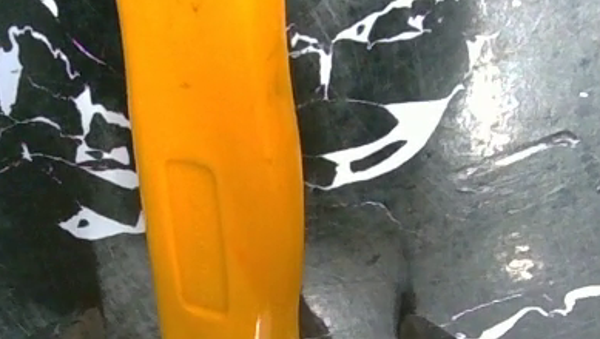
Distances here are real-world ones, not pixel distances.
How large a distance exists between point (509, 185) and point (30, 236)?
97 mm

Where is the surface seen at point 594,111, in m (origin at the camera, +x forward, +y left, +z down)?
(0.127, -0.054, -0.010)

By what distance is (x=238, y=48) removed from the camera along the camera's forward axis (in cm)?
9.9

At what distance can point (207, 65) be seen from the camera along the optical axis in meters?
0.100

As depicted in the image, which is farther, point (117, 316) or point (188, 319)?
point (117, 316)

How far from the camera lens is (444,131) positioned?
0.128 meters

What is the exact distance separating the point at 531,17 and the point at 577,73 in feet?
0.046

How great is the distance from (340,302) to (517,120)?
0.052 metres

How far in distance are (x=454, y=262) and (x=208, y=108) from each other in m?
0.067

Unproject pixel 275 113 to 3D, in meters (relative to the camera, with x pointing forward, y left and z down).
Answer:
(0.105, 0.004, -0.008)

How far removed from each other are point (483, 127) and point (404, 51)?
0.021 m

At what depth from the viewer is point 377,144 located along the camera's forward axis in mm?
128

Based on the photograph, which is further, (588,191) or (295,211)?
(588,191)

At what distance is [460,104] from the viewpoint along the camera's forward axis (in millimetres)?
125

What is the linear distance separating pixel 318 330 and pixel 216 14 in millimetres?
80

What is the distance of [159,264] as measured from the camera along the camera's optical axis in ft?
0.400

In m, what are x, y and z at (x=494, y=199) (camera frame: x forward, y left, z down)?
(0.135, -0.038, 0.006)

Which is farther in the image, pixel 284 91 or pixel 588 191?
pixel 588 191

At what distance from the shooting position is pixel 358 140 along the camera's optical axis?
128 mm

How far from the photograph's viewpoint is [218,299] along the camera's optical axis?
0.119 m

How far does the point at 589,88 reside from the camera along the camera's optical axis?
12.5 cm
